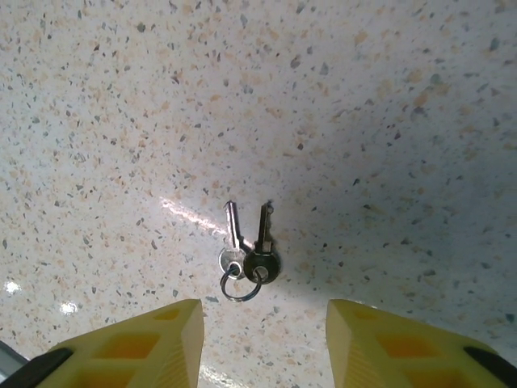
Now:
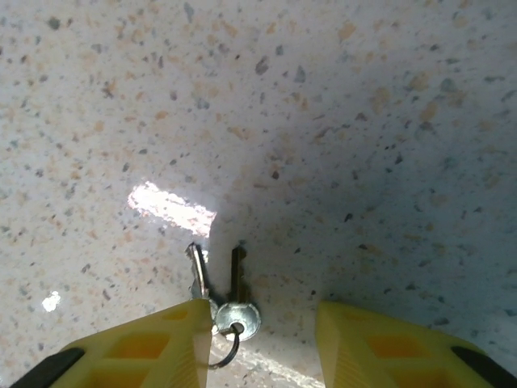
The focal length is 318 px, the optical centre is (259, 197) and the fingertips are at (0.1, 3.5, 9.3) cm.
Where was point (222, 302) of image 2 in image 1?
[250, 250]
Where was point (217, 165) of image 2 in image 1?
[255, 137]
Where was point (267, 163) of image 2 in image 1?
[295, 137]
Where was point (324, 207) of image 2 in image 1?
[337, 173]
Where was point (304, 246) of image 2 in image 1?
[320, 205]
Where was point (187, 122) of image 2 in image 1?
[234, 103]
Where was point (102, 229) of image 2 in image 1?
[158, 188]
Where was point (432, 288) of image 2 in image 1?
[422, 244]
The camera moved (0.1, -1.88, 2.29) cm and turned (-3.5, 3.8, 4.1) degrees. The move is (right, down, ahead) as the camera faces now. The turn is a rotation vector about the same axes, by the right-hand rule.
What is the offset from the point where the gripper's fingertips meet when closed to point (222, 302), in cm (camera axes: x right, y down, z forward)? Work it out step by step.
Same point in image 1: (250, 250)
Lens distortion: small
Corrected for the turn = (250, 250) rotated by (3.5, -3.8, -4.1) degrees = (232, 232)
Shift in y = 232 - 302 = -70 px
Pixels from centre = 232 - 197 = 35 px
Depth = (focal length · move down - pixels from centre · move ahead) / shift = (318 · (-1.88) - 35 · 2.29) / (-70) = (-597.84 - 80.15) / (-70) = -677.99 / (-70) = 9.7 cm
Right of the camera = (x - centre x) · depth / focal length = (222 - 259) · 9.7 / 318 = -1.1 cm
Down from the camera = (y - centre y) · depth / focal length = (302 - 197) · 9.7 / 318 = 3.2 cm
Offset = (right, down, depth) - fingertips = (-1.1, 3.2, 9.7) - (0.1, 3.5, 9.3) = (-1.2, -0.3, 0.4) cm
Between the fingers? yes
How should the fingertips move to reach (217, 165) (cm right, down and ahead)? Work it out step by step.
Same point in image 1: (255, 137)
Lens distortion: small
Corrected for the turn = (255, 137) rotated by (3.5, -3.8, -4.1) degrees = (229, 118)
Shift in y = 118 - 165 = -47 px
Pixels from centre = 118 - 197 = -79 px
Depth = (focal length · move down - pixels from centre · move ahead) / shift = (318 · (-1.88) - (-79) · 2.29) / (-47) = (-597.84 - (-180.91)) / (-47) = -416.93 / (-47) = 8.9 cm
Right of the camera = (x - centre x) · depth / focal length = (217 - 259) · 8.9 / 318 = -1.2 cm
Down from the camera = (y - centre y) · depth / focal length = (165 - 197) · 8.9 / 318 = -0.9 cm
Offset = (right, down, depth) - fingertips = (-1.2, -0.9, 8.9) - (0.1, 3.5, 9.3) = (-1.3, -4.4, -0.4) cm
Between the fingers? no
